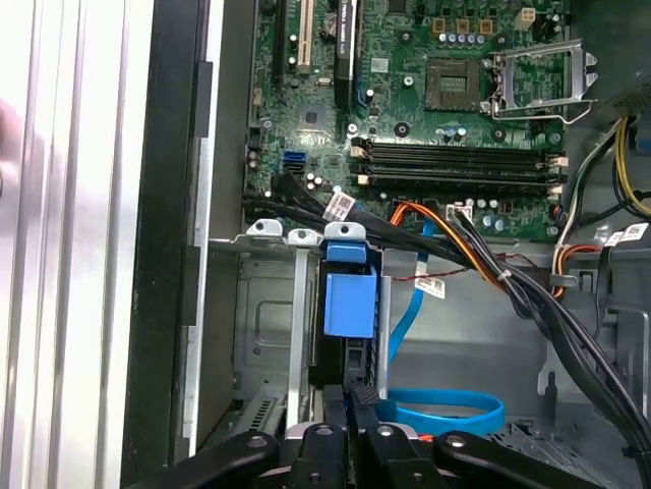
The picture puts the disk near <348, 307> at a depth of 0.17 meters.
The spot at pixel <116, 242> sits 0.34 meters from the camera.
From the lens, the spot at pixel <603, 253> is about 0.24 meters away.
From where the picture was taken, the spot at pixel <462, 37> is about 0.31 meters away.
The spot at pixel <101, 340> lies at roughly 0.33 meters from the camera.
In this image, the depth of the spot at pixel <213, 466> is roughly 0.10 meters.
